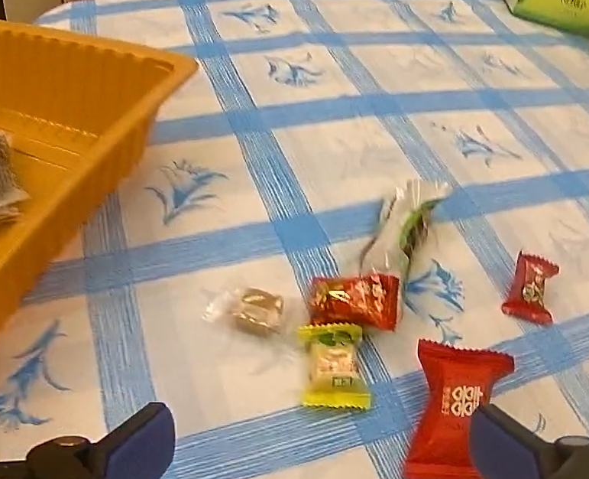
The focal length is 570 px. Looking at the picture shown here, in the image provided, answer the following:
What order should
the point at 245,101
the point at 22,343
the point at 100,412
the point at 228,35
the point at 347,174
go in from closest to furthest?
the point at 100,412 → the point at 22,343 → the point at 347,174 → the point at 245,101 → the point at 228,35

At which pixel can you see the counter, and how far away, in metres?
(490, 111), 0.463 metres

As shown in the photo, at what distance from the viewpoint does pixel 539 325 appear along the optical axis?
30.7 centimetres

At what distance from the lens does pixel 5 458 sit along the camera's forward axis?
0.743 feet

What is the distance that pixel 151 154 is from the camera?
0.378m

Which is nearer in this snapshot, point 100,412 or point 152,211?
point 100,412

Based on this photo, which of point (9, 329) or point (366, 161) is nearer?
point (9, 329)

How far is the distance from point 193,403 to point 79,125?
0.233 meters

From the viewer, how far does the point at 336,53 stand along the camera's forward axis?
1.635ft

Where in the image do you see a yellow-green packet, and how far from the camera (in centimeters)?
[332,374], 26.2 centimeters

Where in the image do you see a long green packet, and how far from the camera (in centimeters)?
[402,232], 30.8 centimeters

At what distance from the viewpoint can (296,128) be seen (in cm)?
41.2

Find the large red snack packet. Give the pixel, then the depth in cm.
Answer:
[454,413], 23.8 cm

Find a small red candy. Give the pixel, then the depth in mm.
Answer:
(529, 287), 306 mm

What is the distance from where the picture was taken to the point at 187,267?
314 mm

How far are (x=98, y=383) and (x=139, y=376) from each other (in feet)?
0.068

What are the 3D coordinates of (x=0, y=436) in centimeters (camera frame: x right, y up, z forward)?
(-14.1, -9.1, 23.4)

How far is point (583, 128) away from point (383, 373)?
334 mm

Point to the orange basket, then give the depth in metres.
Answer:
(92, 164), 0.271 metres

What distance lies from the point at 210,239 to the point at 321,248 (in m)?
0.065

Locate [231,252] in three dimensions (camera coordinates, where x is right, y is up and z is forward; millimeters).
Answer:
(-36, -7, 325)

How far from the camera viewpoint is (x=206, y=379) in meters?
0.268

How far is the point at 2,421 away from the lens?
0.238 m
